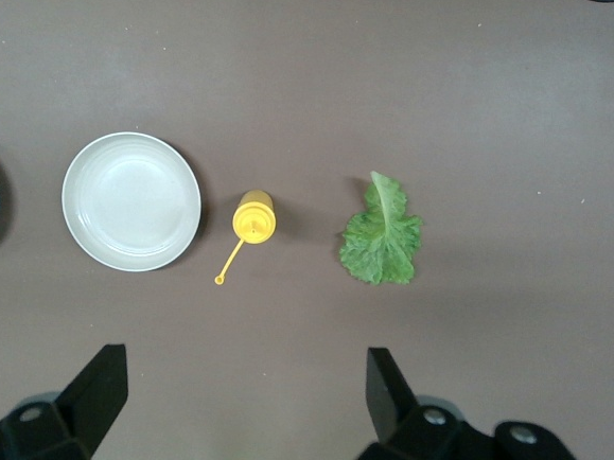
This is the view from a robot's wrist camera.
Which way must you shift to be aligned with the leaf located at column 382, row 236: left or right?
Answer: right
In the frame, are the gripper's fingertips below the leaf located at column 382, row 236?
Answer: yes
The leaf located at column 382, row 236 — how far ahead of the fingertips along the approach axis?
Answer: 0.410 m
